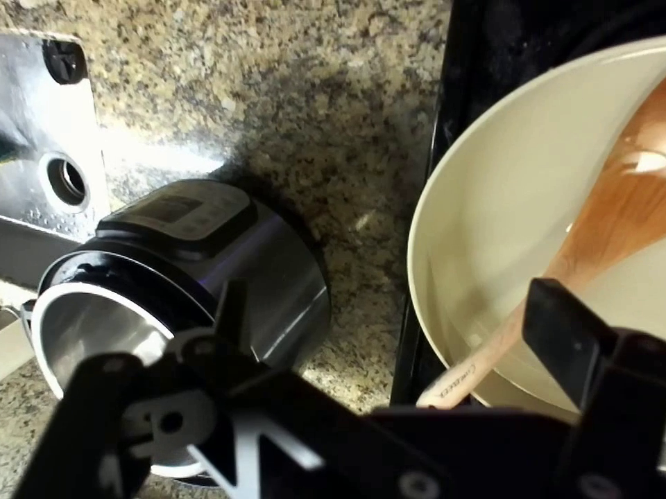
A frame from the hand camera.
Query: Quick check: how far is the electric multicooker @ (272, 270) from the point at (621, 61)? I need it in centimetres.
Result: About 28.9 centimetres.
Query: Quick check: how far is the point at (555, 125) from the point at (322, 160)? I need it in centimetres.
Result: About 22.3 centimetres.
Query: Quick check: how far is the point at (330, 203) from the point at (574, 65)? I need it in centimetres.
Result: About 27.1 centimetres.
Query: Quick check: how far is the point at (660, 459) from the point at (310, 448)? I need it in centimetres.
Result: About 5.1 centimetres.
